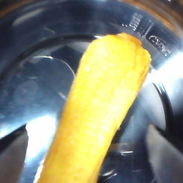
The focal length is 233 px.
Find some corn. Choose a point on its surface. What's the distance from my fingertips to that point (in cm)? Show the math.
Where the fingertips would meet: pixel (88, 129), depth ≈ 13.4 cm
Corn: pixel (92, 126), depth ≈ 12.2 cm
Ahead = object depth − fingertip depth = 12.2 − 13.4 = -1.2 cm
Right of the fingertips ≈ 0.2 cm
Down from the fingertips ≈ -0.4 cm
Distance = √(ahead² + right² + down²) = √((-1.2)² + 0.2² + (-0.4)²) = 1.3 cm
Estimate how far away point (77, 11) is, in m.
0.158
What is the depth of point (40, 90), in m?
0.173
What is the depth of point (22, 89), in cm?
17.3
